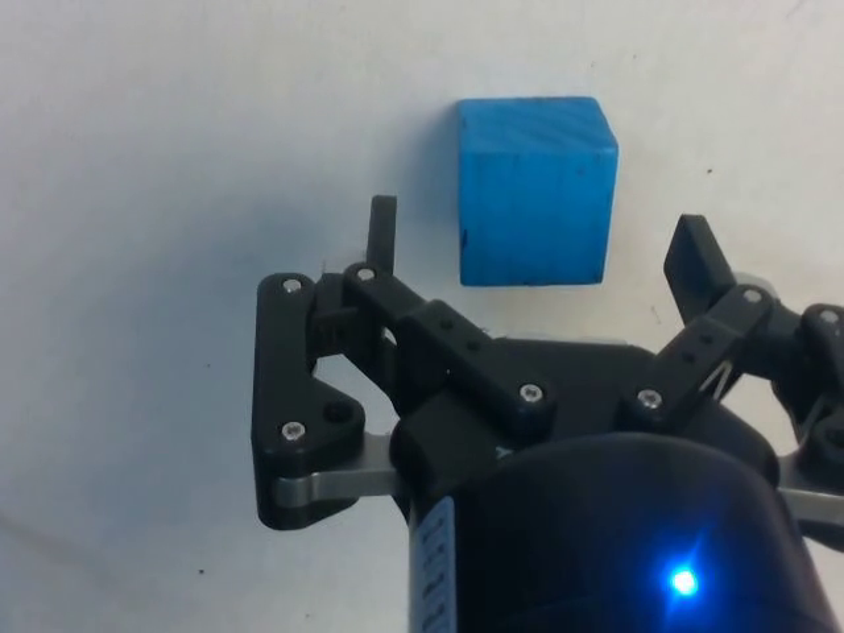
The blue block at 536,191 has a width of 5 cm.
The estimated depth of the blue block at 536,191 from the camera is 26 cm.
